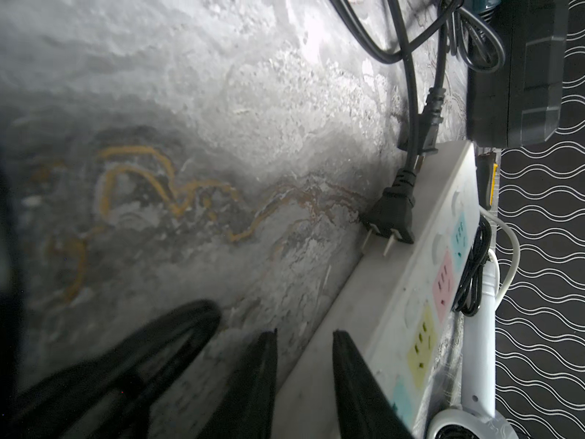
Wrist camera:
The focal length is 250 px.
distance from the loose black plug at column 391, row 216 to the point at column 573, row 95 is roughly 635 millimetres
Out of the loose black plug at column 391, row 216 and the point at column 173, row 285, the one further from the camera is the loose black plug at column 391, row 216.
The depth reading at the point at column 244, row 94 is 81 millimetres.
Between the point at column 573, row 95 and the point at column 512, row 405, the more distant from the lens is the point at column 512, row 405.
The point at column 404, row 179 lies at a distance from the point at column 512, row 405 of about 804 millimetres.
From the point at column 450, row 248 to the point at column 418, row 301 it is 56 millimetres.
